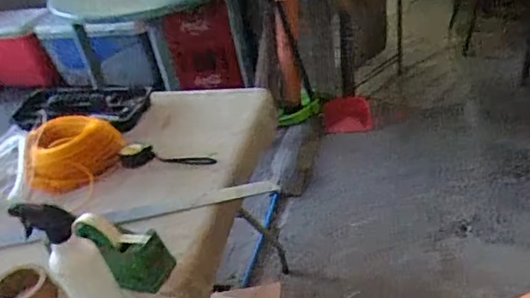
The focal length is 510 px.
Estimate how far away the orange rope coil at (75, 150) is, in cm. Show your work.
Endpoints: (27, 142), (126, 142)
Real size ≈ 23.3 cm
Size in pixels = 126 − 27 = 99 px
Depth = focal length × real size / size in pixels = 510 × 23.3 / 99 = 120.0 cm
